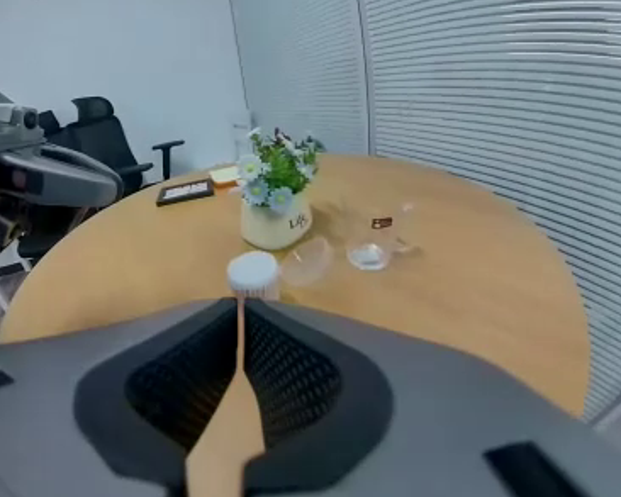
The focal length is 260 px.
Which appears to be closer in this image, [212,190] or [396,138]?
[212,190]

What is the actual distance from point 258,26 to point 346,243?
1402mm

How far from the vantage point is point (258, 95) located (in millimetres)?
1390

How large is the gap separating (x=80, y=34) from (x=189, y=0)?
2.707 ft

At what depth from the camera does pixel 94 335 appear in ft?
0.200

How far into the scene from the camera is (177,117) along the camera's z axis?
4.878 ft

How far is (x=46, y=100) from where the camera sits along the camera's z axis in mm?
920

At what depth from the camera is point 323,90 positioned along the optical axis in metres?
0.965

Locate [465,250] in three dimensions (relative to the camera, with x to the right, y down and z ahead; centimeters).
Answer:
(24.2, 1.2, 39.8)

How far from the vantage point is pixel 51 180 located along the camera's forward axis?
12.5cm

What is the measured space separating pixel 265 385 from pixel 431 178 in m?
0.672

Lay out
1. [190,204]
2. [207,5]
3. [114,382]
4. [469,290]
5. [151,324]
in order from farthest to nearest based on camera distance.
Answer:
[207,5] → [190,204] → [469,290] → [151,324] → [114,382]

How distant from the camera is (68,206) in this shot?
0.145 m

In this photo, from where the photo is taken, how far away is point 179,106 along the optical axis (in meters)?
1.450

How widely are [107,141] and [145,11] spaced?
3.235 feet

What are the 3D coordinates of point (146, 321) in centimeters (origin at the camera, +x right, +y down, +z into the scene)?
(-5.4, 2.8, 7.9)

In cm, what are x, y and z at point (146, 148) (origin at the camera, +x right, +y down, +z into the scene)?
(-115.1, -67.1, 147.3)

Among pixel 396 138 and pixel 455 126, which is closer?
pixel 455 126

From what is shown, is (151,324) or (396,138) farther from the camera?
(396,138)

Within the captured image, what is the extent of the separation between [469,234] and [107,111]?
187.0 cm

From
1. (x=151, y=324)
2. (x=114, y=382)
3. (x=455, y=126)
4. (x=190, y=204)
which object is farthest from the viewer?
(x=455, y=126)

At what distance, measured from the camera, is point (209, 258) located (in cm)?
40.2

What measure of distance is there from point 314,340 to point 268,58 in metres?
1.505
